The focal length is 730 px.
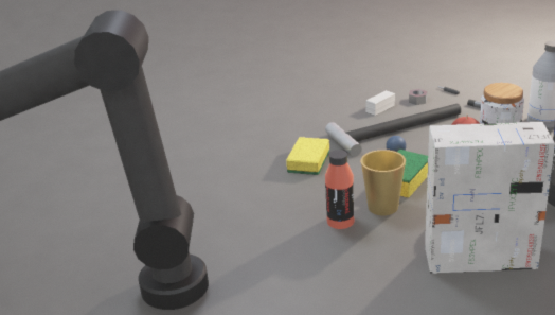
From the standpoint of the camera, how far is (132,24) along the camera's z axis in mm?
928

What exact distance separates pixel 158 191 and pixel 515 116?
2.501ft

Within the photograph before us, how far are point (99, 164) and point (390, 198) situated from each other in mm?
597

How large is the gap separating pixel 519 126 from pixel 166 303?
56.5 centimetres

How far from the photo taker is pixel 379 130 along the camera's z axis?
4.867ft

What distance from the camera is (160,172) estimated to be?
99.3cm

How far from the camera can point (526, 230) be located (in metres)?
1.050

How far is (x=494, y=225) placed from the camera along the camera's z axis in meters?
1.048

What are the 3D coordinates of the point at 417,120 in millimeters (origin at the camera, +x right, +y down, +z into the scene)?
(291, -77, 1511)

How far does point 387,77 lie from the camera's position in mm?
1760

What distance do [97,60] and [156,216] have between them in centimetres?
23.5

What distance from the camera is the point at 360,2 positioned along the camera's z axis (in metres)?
2.290

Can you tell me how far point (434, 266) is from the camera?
1089 millimetres

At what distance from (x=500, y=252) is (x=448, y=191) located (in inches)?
5.47

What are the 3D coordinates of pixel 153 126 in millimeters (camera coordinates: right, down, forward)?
(-160, -39, 967)

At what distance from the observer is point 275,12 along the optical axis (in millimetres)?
2255

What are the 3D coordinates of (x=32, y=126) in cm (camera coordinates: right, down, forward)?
(-53.2, -6.6, 165.1)
